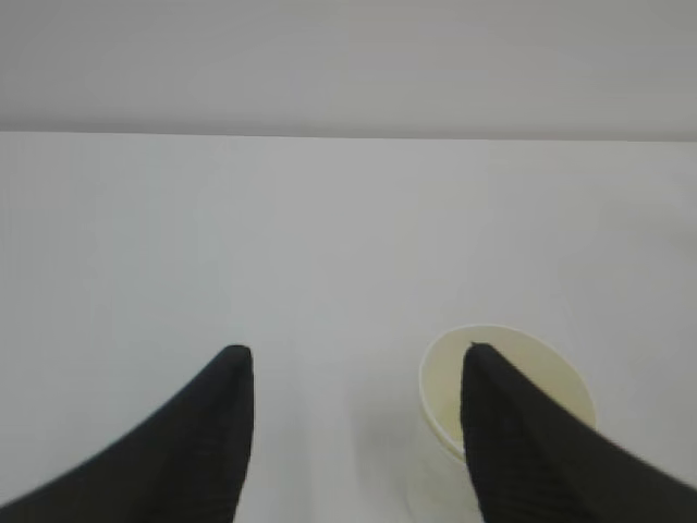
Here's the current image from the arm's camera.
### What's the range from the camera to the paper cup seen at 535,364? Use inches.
9.5 in

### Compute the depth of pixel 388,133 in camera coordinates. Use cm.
59.9 cm

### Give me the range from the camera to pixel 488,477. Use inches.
4.0 in

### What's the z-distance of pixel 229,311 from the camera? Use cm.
35.5 cm

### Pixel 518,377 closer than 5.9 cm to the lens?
no

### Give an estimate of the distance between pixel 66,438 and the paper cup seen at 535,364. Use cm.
23.4 cm

